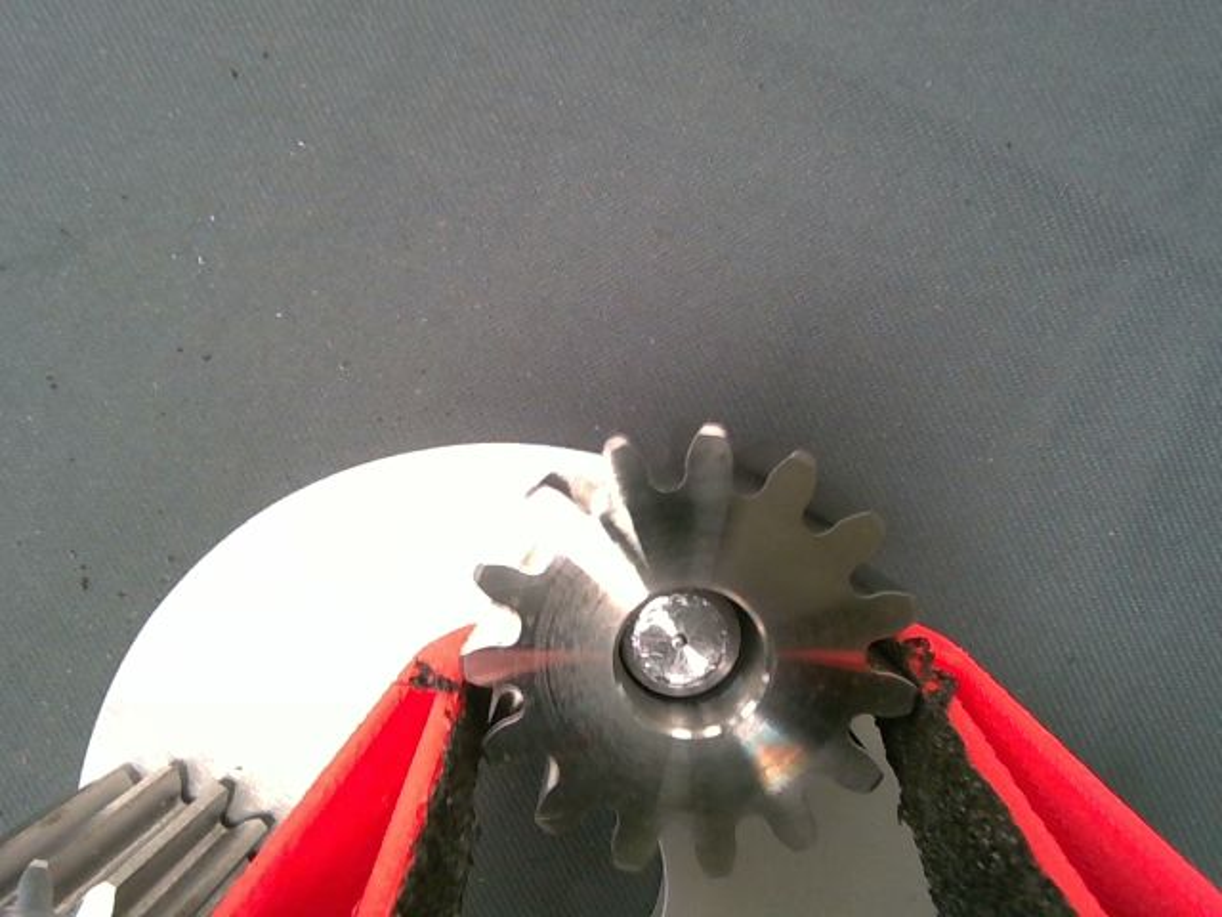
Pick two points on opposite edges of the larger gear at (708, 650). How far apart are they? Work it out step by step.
Actual span ≈ 4.2 cm
Opposite edges: (468, 655), (869, 647)
Span in pixels = sqrt((869 - 468)^2 + (655 - 647)^2) = 401 px
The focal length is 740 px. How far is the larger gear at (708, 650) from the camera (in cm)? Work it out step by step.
Depth = focal length * actual span / span in pixels = 740 * 4.2 / 401 = 7.8 cm
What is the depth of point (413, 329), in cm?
11.5
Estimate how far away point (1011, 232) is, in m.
0.111
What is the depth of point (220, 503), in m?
0.118
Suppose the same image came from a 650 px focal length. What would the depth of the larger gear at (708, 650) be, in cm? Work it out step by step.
Depth = focal length * actual span / span in pixels = 650 * 4.2 / 401 = 6.8 cm
